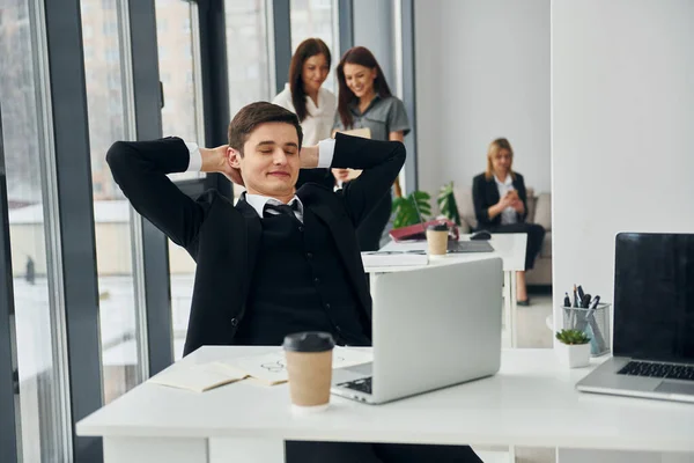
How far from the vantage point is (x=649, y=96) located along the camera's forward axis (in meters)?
2.26

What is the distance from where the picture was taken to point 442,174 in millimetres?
8320

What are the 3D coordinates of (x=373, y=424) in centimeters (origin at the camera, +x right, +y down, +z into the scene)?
(4, 28, 134)

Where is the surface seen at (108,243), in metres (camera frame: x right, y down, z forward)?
(-0.79, 0.04, 3.00)

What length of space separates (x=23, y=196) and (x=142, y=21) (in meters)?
1.02

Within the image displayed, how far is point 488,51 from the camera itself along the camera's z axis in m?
8.19

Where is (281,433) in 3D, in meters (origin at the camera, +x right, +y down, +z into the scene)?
(-0.10, 0.30, 1.33)

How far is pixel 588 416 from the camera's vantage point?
1.36 meters

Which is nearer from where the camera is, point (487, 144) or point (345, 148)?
point (345, 148)

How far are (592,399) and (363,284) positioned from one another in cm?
88

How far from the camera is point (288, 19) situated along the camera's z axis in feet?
14.8

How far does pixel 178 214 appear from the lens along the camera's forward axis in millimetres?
2133

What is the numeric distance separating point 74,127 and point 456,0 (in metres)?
6.15

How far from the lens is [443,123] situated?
830 cm

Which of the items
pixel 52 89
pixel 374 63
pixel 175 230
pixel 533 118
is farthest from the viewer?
pixel 533 118

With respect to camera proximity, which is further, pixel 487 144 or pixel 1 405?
pixel 487 144

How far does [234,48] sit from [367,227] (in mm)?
1060

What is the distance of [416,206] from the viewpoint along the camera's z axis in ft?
15.3

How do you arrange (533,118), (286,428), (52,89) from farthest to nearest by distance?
(533,118)
(52,89)
(286,428)

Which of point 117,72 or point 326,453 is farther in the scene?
point 117,72

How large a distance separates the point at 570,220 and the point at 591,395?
2.95ft

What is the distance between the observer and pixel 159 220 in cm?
213

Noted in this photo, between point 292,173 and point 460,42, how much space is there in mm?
6337
